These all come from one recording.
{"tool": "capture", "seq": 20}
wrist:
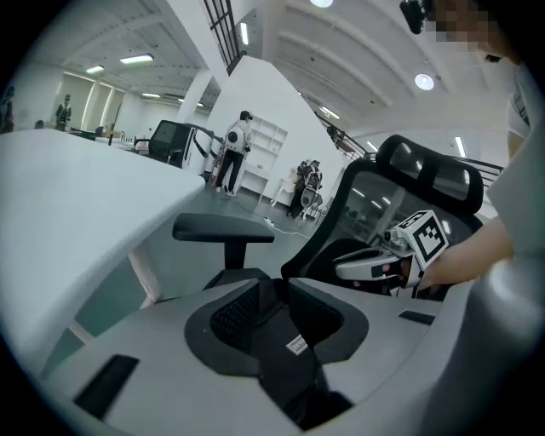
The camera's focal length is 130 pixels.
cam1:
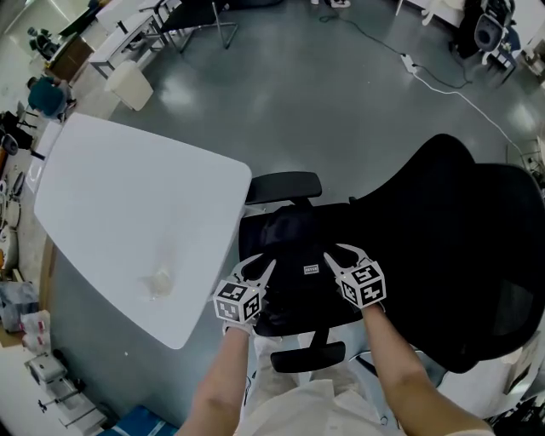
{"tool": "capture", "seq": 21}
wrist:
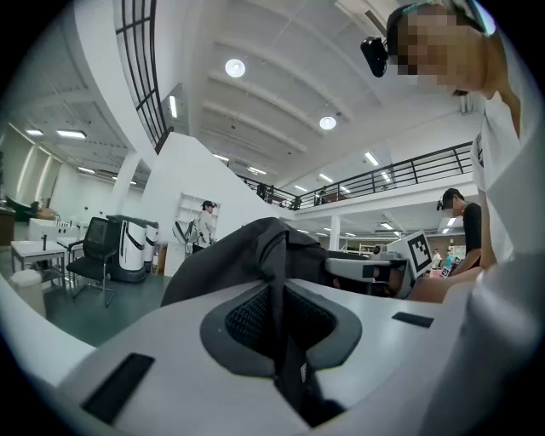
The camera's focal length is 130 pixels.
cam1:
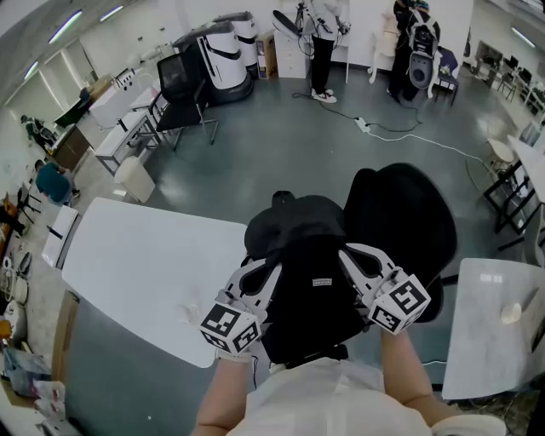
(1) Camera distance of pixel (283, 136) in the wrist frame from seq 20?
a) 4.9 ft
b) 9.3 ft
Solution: b
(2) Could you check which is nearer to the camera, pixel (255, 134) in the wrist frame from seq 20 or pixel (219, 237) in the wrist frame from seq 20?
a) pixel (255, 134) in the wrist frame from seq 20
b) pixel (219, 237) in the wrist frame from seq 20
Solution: b
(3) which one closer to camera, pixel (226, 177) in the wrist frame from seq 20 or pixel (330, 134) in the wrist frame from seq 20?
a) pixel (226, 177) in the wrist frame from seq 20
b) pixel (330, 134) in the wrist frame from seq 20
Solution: a
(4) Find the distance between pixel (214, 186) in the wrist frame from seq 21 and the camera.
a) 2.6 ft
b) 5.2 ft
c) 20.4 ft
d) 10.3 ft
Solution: d
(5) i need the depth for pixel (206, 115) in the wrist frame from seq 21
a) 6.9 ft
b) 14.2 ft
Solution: b
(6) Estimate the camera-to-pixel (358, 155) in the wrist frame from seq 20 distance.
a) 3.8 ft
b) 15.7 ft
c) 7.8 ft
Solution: b
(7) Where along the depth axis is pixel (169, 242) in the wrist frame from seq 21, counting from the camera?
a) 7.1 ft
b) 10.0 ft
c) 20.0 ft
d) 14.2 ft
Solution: a
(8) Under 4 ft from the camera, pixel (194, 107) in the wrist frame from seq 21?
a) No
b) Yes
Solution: a
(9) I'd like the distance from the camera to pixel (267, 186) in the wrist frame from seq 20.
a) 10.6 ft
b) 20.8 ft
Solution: a
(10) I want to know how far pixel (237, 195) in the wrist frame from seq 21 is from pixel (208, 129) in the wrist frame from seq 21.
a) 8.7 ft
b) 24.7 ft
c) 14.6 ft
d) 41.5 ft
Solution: c
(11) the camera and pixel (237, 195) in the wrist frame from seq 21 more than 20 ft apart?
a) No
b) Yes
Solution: a
